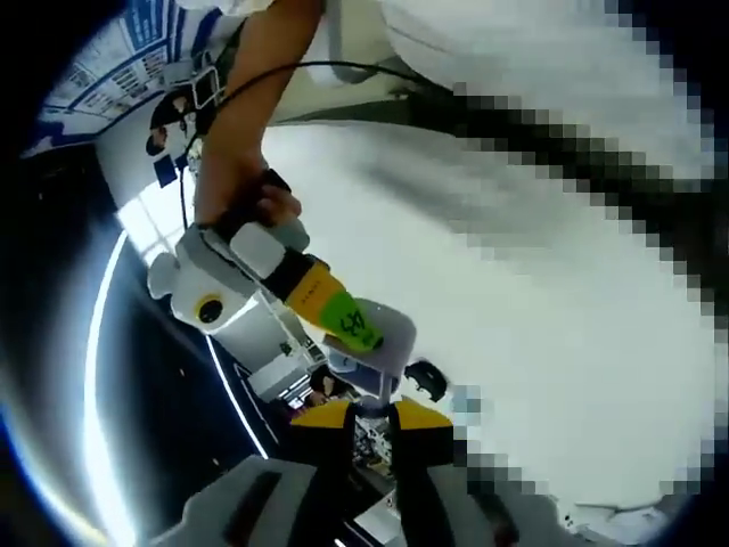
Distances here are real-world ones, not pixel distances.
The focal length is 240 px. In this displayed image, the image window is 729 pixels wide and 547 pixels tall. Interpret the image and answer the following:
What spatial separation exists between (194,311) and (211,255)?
1.85 inches

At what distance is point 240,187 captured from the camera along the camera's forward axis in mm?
174

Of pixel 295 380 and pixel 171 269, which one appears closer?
pixel 171 269

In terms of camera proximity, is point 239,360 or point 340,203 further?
point 239,360

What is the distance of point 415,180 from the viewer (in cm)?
17.3

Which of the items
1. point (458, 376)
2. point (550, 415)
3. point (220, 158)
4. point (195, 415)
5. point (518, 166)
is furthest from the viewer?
point (195, 415)

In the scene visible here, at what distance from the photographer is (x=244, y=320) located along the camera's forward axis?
5029 millimetres

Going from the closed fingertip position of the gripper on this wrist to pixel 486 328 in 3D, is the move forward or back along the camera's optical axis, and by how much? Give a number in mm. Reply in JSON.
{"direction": "forward", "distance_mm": 78}

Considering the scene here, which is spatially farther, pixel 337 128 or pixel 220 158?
pixel 337 128

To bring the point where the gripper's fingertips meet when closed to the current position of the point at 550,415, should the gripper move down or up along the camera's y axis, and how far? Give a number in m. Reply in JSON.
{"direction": "down", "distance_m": 0.087}

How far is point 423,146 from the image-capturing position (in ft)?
0.481

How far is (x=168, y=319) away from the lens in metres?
3.123

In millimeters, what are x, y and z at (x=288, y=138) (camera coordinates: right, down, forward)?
(-114, -212, 276)

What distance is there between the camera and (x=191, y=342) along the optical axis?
141.59 inches

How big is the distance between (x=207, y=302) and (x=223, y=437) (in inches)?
144.77

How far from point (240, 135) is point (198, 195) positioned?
2.48 inches

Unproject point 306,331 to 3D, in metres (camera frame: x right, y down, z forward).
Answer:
(-0.356, 0.239, 1.316)

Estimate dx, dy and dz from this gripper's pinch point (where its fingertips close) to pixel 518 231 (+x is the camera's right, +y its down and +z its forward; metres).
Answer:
(0.098, -0.087, 0.005)

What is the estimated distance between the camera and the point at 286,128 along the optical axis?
0.264 metres

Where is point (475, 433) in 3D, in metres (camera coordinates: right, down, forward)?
(0.195, 0.267, 0.353)

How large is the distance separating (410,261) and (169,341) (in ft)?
13.878

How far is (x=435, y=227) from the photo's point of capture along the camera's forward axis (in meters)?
0.187

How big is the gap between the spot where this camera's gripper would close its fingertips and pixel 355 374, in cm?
1.9

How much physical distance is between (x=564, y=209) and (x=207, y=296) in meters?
0.249

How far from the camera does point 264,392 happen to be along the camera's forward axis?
5411 millimetres

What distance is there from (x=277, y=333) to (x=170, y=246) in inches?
134.57

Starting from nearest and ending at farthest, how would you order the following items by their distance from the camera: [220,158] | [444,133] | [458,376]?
1. [444,133]
2. [220,158]
3. [458,376]
